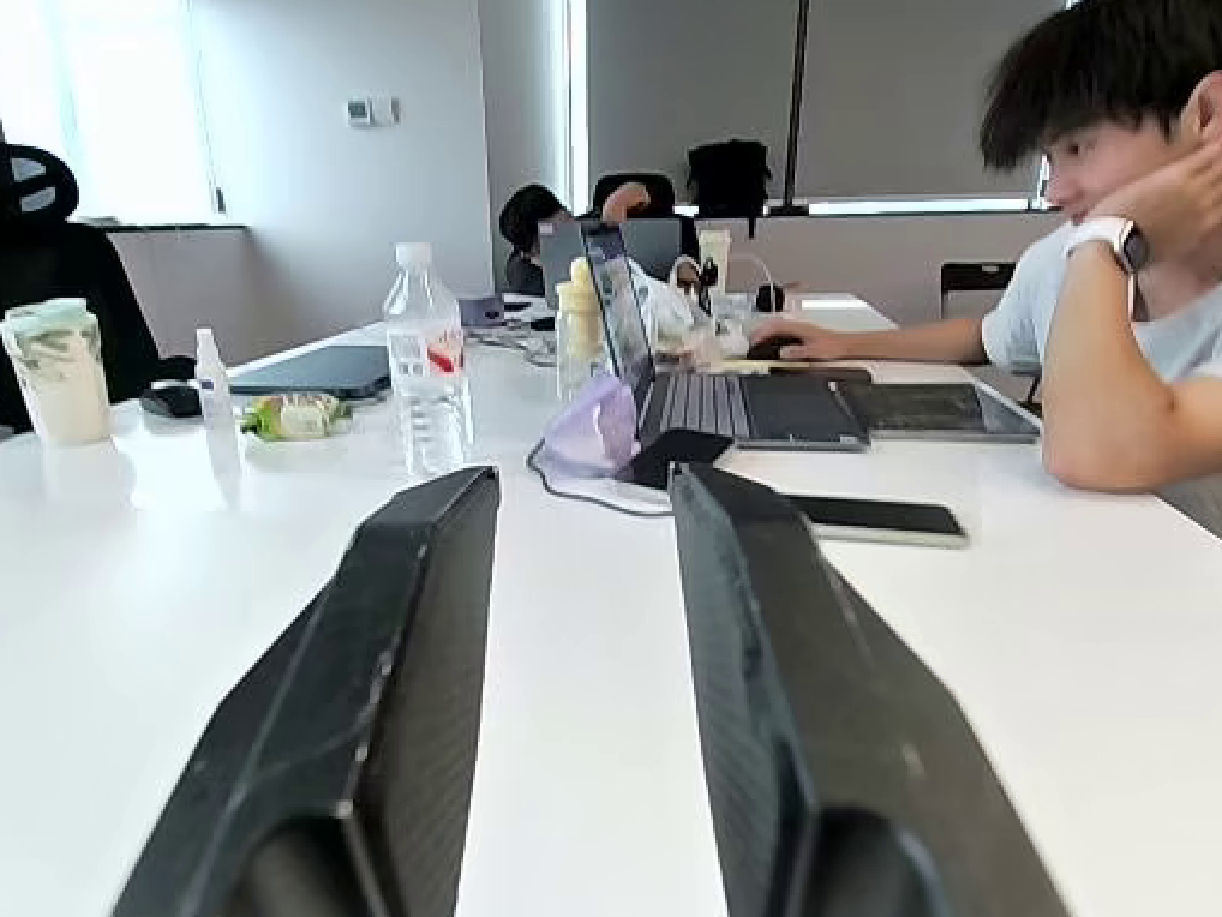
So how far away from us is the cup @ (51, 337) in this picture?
About 782 millimeters.
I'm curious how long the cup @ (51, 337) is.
around 154 millimeters
